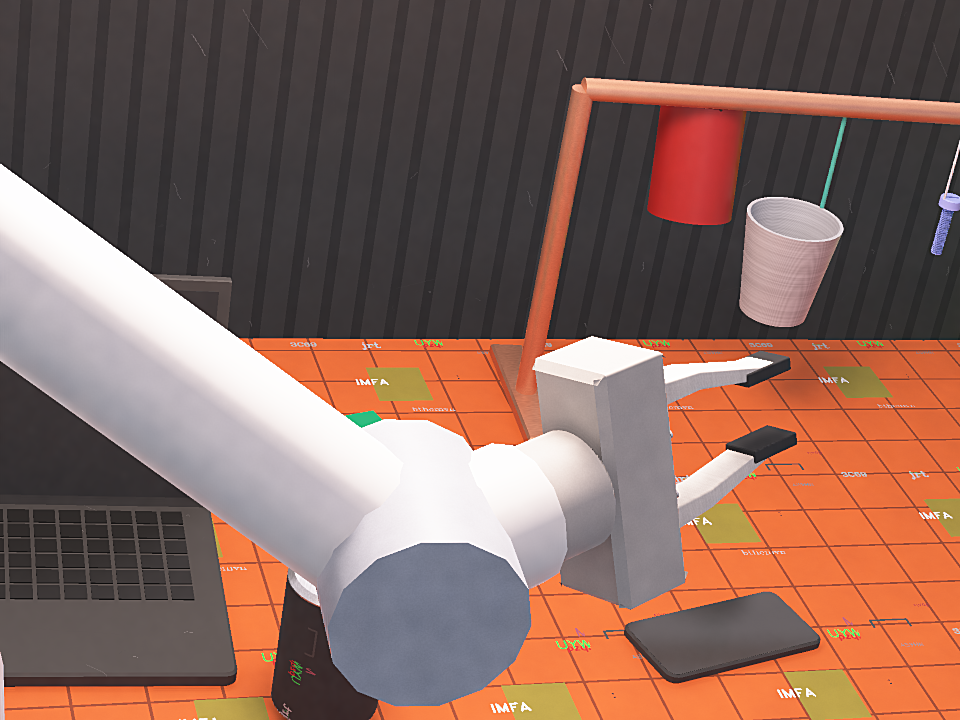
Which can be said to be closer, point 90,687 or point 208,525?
point 90,687

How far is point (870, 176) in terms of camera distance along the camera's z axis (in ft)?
7.99

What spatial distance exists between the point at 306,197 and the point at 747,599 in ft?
2.48

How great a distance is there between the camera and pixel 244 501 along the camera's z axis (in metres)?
1.06

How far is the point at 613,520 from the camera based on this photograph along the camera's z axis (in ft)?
3.76

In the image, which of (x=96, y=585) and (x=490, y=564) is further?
(x=96, y=585)

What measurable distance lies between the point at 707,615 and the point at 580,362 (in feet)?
1.92

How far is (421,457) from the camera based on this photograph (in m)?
1.09

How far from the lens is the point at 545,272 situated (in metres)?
1.87

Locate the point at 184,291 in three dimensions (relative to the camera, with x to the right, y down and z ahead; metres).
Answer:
(-0.216, -0.050, 1.627)

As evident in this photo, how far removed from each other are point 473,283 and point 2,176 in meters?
1.34

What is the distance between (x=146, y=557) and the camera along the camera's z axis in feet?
5.37

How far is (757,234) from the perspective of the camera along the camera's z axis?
1.85m

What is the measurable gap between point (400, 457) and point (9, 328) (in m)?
0.20

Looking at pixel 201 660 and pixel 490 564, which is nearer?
pixel 490 564

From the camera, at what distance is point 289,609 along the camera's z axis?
4.862ft

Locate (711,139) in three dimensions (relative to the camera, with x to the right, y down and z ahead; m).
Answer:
(0.191, -0.182, 1.841)
